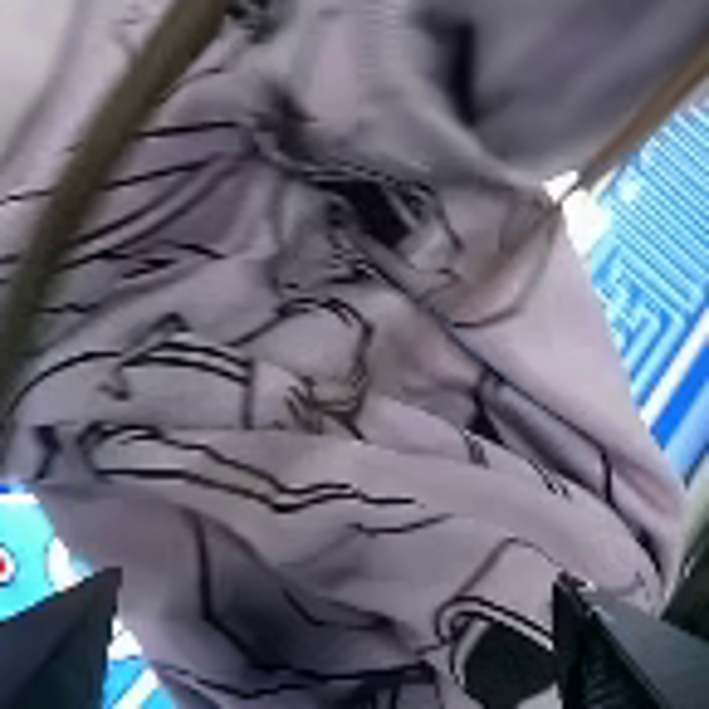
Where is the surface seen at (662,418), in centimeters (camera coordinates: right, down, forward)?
(10.6, 2.2, 40.7)

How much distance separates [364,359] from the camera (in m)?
0.30

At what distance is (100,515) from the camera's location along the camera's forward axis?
0.28m

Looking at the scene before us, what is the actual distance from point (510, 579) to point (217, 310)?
0.323 ft

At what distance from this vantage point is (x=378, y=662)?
30.1 cm

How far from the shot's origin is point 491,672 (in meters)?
0.29

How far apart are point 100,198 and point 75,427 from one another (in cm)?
5.5

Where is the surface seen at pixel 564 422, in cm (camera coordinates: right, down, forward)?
(5.7, 1.9, 32.2)

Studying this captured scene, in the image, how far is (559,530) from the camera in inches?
11.88

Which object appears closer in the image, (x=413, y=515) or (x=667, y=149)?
(x=413, y=515)

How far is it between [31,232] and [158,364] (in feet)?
0.14

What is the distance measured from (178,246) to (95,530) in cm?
7.3

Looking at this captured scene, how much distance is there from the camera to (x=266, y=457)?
0.28 m

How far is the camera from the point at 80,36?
32.4cm

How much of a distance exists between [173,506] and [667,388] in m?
0.20

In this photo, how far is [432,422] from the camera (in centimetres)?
30.6

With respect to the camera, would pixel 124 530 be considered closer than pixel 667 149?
Yes

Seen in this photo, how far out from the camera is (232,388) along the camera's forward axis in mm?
282

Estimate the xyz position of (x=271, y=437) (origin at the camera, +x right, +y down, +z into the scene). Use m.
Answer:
(-0.020, 0.020, 0.284)

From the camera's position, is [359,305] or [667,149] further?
[667,149]

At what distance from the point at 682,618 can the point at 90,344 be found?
0.22m
